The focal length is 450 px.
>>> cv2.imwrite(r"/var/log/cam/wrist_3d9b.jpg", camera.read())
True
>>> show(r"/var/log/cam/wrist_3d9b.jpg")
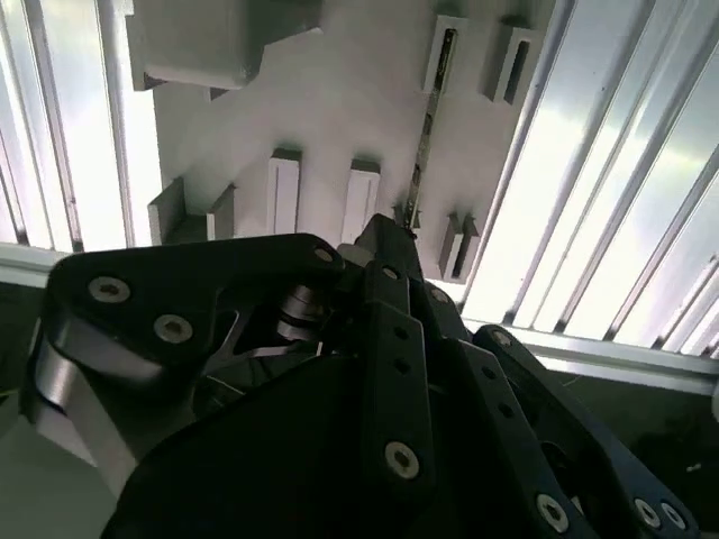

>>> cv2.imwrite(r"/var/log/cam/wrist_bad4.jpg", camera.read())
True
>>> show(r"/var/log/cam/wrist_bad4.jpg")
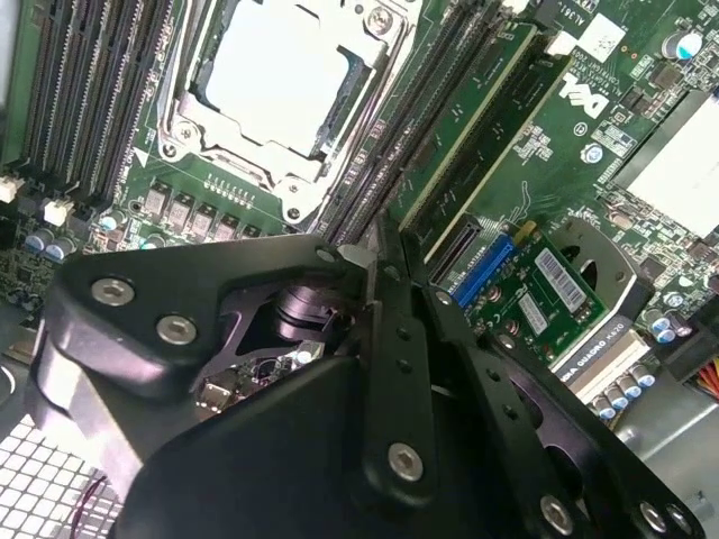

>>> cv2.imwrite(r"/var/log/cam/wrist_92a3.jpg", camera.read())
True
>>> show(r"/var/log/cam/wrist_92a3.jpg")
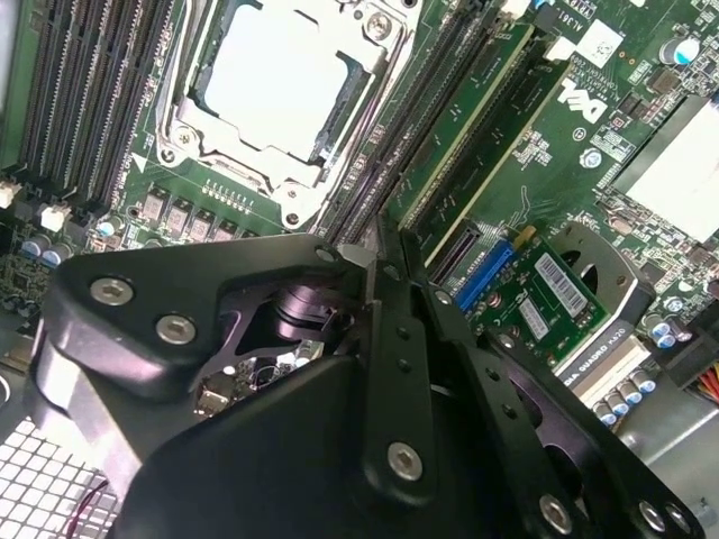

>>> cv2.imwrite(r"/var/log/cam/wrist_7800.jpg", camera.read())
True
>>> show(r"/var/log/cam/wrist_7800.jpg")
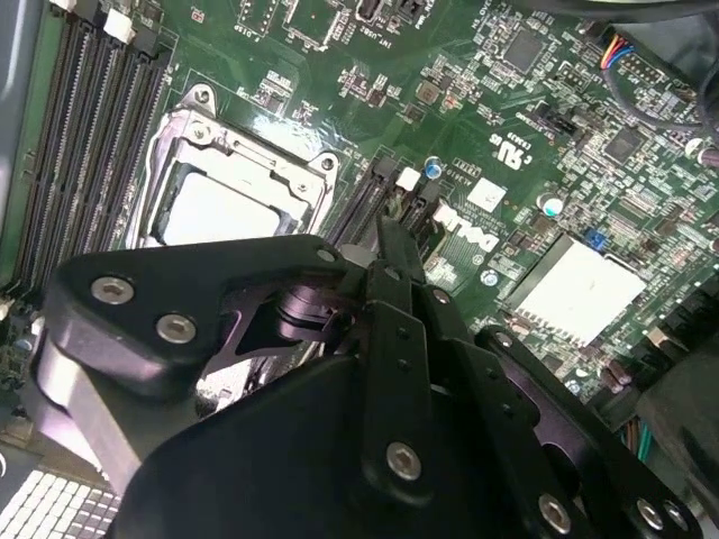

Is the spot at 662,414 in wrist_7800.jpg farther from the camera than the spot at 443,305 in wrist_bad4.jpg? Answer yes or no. yes
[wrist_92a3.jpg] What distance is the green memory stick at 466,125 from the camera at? approx. 0.150m
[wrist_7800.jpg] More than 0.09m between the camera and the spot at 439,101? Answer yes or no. yes
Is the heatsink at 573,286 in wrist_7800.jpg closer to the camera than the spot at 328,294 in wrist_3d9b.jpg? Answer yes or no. no
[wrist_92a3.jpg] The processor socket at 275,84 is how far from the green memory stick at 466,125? approx. 0.069m
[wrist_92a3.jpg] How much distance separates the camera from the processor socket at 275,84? approx. 0.160m
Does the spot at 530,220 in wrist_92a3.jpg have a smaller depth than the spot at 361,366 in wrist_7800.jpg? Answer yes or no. no
